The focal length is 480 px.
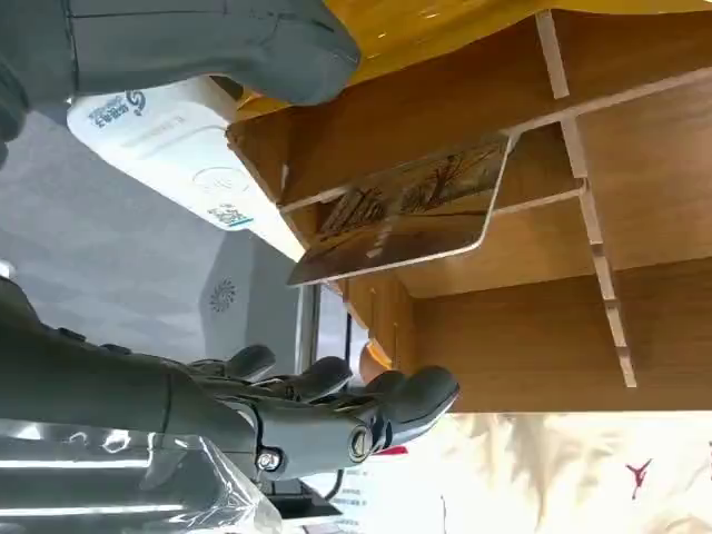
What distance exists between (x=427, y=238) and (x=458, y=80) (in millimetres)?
65

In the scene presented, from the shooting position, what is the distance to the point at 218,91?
0.663ft

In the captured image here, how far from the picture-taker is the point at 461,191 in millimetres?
122

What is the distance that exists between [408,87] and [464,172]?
0.049 m

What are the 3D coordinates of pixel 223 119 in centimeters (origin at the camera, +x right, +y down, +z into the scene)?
(-5.9, -6.5, 20.9)

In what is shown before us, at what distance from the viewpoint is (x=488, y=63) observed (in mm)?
147

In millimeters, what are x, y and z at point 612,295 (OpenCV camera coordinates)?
(84, 9, 167)

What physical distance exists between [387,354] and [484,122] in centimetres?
12.3

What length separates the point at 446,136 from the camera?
0.145 m

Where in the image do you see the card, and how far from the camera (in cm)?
(412, 211), 12.7 cm

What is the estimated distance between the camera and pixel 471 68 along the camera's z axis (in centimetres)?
15.0

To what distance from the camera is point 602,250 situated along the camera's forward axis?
15.7cm

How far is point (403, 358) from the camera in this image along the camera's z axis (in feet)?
0.795

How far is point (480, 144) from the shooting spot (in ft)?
0.452
